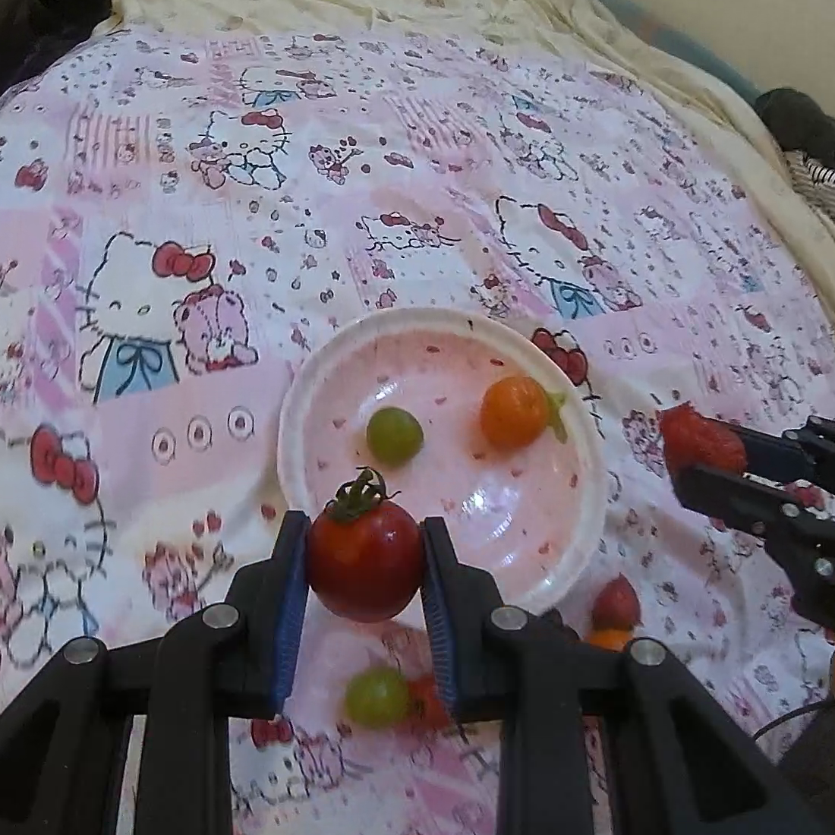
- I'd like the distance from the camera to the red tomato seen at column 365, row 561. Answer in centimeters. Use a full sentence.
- In this image, the depth of the red tomato seen at column 365, row 561 is roughly 9.8 cm.
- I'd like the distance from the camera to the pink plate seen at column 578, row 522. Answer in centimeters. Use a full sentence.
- In this image, the depth of the pink plate seen at column 578, row 522 is roughly 25.1 cm.
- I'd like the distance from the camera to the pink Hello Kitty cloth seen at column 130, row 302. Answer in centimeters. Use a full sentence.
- In this image, the depth of the pink Hello Kitty cloth seen at column 130, row 302 is roughly 26.2 cm.
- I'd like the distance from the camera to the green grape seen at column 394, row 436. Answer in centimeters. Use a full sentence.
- In this image, the depth of the green grape seen at column 394, row 436 is roughly 25.0 cm.
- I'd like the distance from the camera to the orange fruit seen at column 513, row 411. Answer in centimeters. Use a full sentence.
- In this image, the depth of the orange fruit seen at column 513, row 411 is roughly 26.2 cm.
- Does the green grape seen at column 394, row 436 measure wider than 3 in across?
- no
